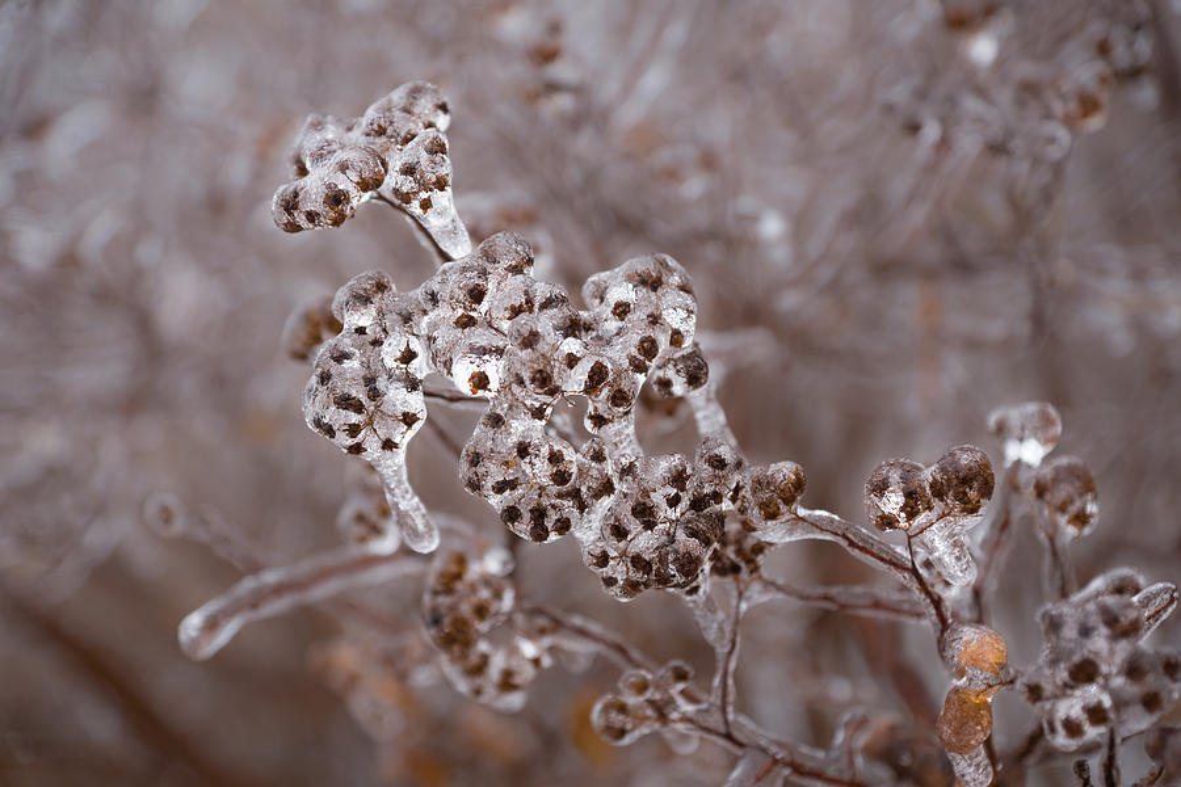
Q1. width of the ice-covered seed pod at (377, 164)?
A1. 2 cm

